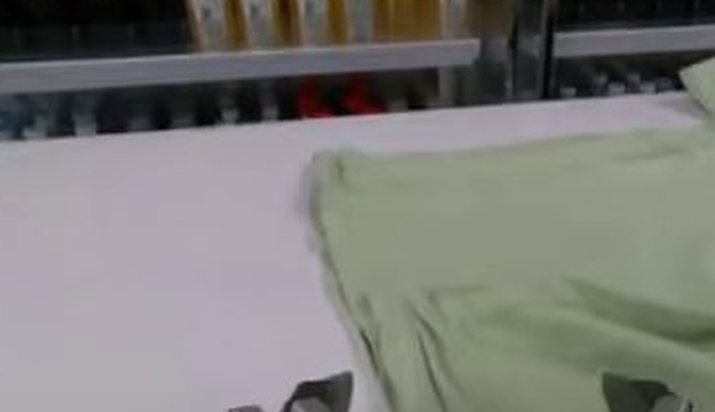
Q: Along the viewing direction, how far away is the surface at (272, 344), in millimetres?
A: 312
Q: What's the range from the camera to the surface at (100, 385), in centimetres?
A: 29.4
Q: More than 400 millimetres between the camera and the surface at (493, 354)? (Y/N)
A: N.
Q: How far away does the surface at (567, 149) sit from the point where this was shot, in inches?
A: 19.0
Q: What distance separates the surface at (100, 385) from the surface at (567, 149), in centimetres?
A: 35.3
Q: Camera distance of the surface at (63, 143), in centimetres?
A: 52.5
